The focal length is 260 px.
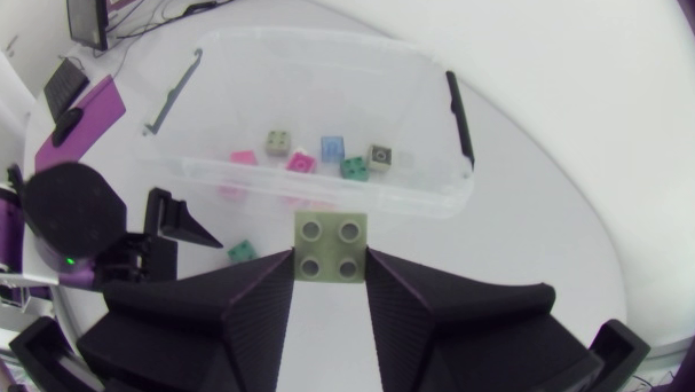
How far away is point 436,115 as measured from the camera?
25.2 cm

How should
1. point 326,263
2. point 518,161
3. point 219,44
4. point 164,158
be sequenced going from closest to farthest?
point 326,263, point 164,158, point 219,44, point 518,161

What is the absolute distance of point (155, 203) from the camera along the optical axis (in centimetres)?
20.1

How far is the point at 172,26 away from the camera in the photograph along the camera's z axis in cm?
51.8

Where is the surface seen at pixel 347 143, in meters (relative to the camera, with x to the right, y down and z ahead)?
(0.000, -0.078, 0.385)

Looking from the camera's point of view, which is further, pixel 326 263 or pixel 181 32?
pixel 181 32

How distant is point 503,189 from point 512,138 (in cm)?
13.7

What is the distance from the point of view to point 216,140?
1.020 feet

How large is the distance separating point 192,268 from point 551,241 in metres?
0.58

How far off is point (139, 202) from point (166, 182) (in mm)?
61

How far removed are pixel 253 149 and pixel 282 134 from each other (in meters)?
0.05

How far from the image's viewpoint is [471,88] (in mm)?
488

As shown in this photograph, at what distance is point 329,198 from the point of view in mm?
177

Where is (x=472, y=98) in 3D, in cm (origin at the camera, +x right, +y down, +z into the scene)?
(26.5, -20.2, 47.6)

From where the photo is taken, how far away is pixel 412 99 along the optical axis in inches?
11.84

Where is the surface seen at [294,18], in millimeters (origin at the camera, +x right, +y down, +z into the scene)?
(-127, -446, 537)

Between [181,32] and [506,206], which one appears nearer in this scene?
[506,206]

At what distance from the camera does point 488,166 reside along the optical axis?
1.333ft

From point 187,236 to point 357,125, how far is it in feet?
0.91

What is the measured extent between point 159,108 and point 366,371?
1.205 feet

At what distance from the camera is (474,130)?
0.44m

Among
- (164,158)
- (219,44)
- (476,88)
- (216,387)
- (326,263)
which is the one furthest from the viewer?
(476,88)

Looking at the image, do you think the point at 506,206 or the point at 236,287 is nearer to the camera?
the point at 236,287
